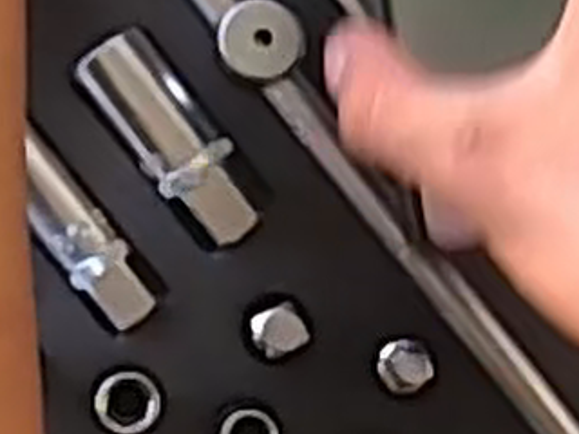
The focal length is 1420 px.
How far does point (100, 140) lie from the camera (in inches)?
15.62

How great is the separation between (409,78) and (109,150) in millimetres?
105

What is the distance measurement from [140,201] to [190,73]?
39mm

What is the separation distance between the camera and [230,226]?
1.292 ft

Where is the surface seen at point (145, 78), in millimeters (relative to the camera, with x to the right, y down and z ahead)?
(-40, -38, 399)

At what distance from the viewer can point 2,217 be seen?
326 mm

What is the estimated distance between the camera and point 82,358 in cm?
38.9

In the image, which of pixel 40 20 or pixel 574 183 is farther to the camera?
pixel 40 20

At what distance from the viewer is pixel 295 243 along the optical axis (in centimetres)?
40.2

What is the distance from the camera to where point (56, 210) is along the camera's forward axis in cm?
39.2

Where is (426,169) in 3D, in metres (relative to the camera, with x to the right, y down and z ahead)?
(0.031, -0.011, 0.317)

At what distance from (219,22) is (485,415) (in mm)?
133

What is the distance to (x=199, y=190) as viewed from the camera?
39.6 centimetres

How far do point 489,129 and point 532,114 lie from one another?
0.01 meters

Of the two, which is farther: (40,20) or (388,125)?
(40,20)

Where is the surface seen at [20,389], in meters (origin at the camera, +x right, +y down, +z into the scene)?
(-0.060, 0.039, 0.322)

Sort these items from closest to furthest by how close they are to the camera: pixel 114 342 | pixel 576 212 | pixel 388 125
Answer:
pixel 576 212
pixel 388 125
pixel 114 342

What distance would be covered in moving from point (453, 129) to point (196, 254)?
0.366ft

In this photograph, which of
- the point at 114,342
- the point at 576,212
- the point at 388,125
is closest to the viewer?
the point at 576,212

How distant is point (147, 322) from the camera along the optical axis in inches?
15.51

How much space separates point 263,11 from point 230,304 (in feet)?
0.27

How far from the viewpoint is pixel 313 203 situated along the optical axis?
402 mm
